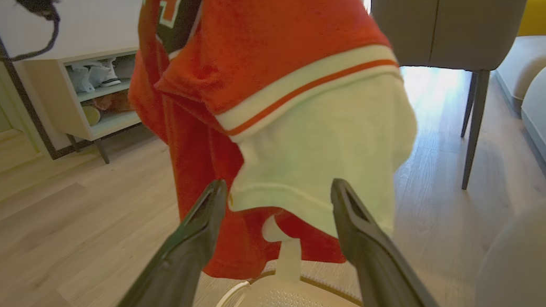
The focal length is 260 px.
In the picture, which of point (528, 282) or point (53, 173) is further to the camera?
point (53, 173)

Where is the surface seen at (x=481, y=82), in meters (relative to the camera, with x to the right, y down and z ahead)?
(0.633, -0.216, 0.758)

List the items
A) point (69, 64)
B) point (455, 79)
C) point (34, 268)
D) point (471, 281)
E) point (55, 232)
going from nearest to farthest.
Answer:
point (471, 281)
point (34, 268)
point (55, 232)
point (69, 64)
point (455, 79)

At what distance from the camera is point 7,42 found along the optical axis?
118.1cm

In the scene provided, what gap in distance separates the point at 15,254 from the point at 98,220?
0.242m

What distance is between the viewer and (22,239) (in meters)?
0.854

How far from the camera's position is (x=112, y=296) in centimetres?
64.1

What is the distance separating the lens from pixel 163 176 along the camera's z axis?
1135 millimetres

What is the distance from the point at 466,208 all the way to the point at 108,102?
5.587ft

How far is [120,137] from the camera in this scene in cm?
158.7

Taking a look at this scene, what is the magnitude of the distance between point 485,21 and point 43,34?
1.868 meters

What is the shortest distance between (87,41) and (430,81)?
8.210 ft

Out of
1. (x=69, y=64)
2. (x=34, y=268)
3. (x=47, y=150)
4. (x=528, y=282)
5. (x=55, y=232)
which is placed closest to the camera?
(x=528, y=282)

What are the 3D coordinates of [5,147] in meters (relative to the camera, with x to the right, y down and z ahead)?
(-1.716, -0.034, 1.615)

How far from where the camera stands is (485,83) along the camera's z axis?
0.761 metres

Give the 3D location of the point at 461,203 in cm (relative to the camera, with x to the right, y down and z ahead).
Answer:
(60.5, 16.0, 82.2)

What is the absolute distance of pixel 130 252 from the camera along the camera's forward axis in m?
0.769

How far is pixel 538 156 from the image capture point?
1014 millimetres

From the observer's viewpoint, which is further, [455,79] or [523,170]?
[455,79]

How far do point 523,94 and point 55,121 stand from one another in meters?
2.482

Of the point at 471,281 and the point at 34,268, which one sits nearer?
the point at 471,281

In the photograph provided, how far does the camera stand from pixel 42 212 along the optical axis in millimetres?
981

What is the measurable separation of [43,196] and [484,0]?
1.661 metres
